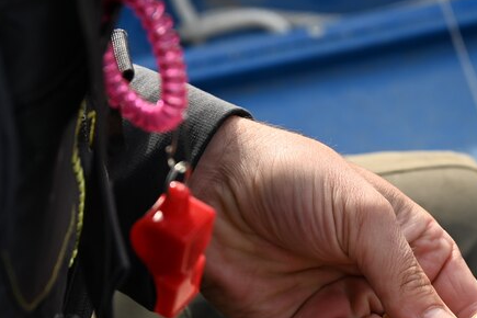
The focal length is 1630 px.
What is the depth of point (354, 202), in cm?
68.3
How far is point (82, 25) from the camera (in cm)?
49.2
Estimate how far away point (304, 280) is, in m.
0.741
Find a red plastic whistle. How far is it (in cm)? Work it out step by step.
Location: (174, 246)
Opposite edges: (170, 316), (178, 183)
Apparent size = √((178 − 170)² + (316 − 183)²) = 133 px
True size ≈ 5.0 cm
Distance = focal length × true size / apparent size = 1630 × 5.0 / 133 = 61.3 cm
